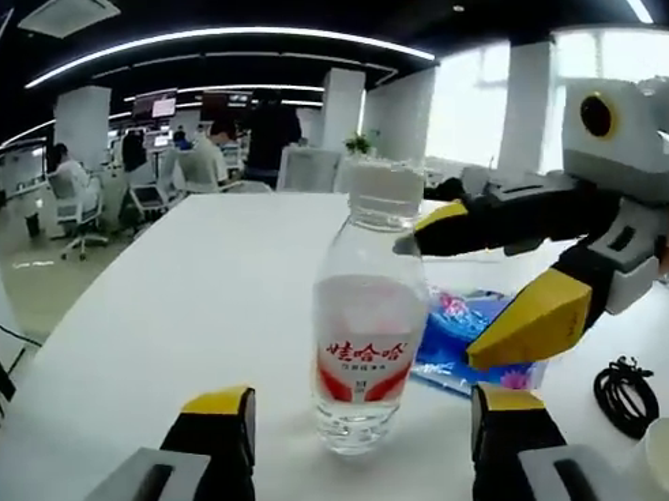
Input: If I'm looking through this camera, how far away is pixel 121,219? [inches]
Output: about 98.3 in
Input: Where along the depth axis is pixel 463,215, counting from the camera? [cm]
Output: about 15.2 cm
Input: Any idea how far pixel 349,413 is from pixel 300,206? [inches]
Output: about 28.2 in
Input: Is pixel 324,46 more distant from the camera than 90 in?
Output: yep
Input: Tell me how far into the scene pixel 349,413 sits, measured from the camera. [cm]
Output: about 13.6 cm
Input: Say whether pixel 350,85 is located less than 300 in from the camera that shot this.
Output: yep
